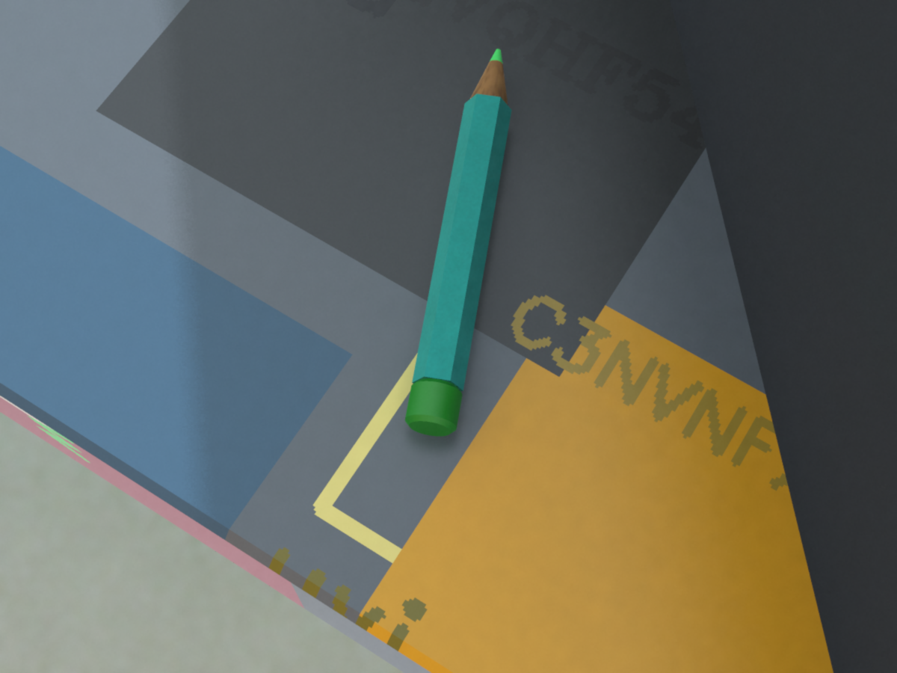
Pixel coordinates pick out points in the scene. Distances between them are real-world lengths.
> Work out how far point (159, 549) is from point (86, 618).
65 millimetres
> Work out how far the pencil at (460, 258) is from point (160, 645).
676 millimetres
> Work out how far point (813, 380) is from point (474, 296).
71 millimetres
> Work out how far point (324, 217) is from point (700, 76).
88 millimetres
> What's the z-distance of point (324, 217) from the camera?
291 millimetres
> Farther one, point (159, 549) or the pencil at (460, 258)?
point (159, 549)
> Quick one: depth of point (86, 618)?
893 millimetres
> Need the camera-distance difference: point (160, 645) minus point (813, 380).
643 millimetres
